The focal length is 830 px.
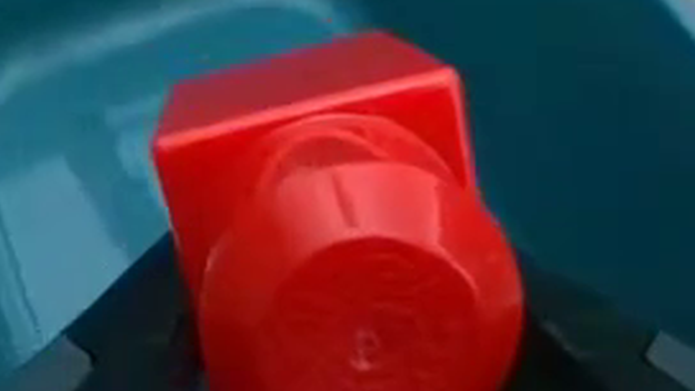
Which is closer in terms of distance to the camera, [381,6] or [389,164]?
[389,164]

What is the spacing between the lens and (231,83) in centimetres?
10.0

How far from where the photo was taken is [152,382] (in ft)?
0.22

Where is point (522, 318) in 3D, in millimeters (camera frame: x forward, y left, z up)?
(84, -17, -12)

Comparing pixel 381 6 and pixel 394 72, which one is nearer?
pixel 394 72

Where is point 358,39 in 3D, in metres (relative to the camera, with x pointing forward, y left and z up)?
(0.110, -0.001, 0.021)

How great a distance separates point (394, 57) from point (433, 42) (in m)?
0.12

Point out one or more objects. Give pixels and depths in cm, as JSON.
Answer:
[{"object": "open teal bin", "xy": [634, 93], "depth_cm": 16.4}, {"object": "short one-stud red block", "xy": [333, 249], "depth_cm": 7.0}]

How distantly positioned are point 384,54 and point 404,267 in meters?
0.04

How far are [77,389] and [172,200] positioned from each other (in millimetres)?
26

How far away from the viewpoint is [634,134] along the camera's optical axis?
6.58 inches

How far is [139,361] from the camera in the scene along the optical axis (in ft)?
0.23

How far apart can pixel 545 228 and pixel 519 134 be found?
23 mm

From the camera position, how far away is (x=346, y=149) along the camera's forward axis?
81mm

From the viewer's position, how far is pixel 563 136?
18.4cm

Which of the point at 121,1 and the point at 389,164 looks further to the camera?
the point at 121,1

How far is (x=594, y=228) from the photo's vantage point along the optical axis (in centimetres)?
18.4

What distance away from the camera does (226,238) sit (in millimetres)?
77
